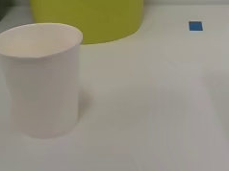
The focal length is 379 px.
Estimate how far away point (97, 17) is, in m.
0.487
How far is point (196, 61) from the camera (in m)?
0.447
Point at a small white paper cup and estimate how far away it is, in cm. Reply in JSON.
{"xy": [41, 80], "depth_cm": 28.8}
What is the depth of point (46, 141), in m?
0.321
